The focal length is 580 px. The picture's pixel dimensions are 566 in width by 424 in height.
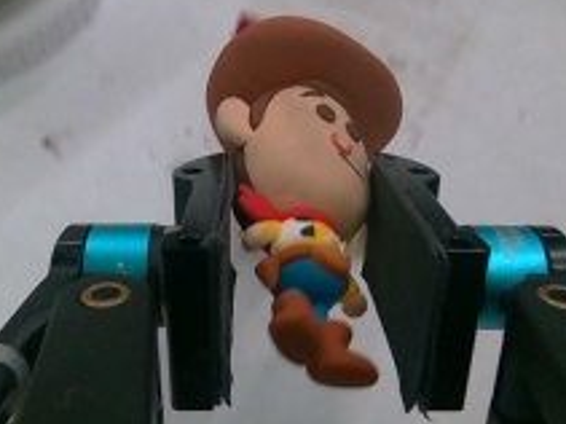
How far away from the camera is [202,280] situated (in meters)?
0.08

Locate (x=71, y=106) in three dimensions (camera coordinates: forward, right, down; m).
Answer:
(0.222, -0.083, -0.041)

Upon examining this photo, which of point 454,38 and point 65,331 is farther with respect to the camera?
point 454,38

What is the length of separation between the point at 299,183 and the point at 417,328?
0.116 ft

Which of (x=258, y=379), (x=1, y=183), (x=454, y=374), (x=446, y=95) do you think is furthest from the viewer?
(x=446, y=95)

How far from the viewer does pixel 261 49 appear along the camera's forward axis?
13.3 centimetres

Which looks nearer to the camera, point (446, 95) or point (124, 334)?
point (124, 334)

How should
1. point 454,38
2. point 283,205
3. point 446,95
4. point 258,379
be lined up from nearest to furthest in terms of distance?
point 283,205, point 258,379, point 446,95, point 454,38

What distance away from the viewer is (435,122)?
22.9cm

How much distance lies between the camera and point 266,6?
10.67 inches

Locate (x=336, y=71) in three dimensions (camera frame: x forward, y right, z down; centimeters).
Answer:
(13.6, 1.2, -3.3)

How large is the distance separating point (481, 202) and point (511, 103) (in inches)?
2.25

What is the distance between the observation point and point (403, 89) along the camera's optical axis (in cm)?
24.0

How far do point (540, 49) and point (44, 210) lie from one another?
219 mm

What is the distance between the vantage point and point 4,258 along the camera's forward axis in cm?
17.9

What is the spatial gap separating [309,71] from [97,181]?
9.8cm

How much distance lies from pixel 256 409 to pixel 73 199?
9.4 centimetres

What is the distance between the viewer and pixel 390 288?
10.0 centimetres

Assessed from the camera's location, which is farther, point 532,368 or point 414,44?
point 414,44

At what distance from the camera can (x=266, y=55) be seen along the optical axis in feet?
0.44

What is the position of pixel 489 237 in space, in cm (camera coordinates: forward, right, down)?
(8.8, 3.0, 0.4)

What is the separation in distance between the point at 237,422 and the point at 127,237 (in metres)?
0.09

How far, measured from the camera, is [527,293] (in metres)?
0.08
